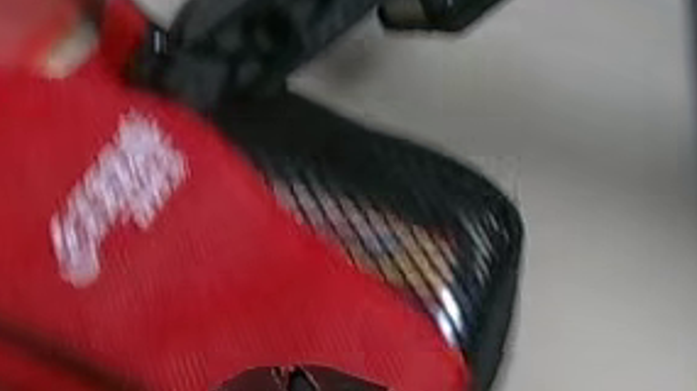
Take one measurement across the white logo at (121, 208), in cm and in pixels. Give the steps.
True span ≈ 1.6 cm
Edges: (82, 180), (145, 226)
Apparent span = √((145 − 82)² + (226 − 180)²) = 78 px
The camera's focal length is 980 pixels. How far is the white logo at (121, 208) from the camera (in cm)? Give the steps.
Depth = focal length × true span / apparent span = 980 × 1.6 / 78 = 20.1 cm
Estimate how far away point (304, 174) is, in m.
0.217
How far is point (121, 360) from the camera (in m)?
0.167
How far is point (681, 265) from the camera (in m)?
0.262
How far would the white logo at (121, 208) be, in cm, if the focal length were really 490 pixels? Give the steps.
Depth = focal length × true span / apparent span = 490 × 1.6 / 78 = 10.1 cm
